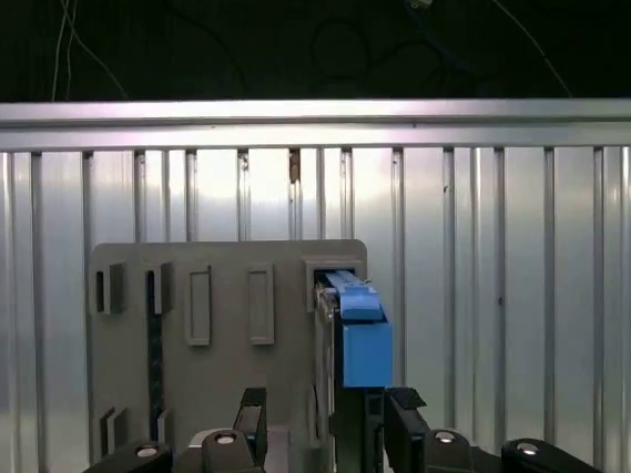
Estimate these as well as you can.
the disk @ (x=352, y=338) depth estimate: 0.182 metres
far object the spot at (x=405, y=399) vs the spot at (x=281, y=139): the spot at (x=281, y=139)
depth to the spot at (x=161, y=376): 0.325 metres
the spot at (x=457, y=29) camera depth: 1.175 metres
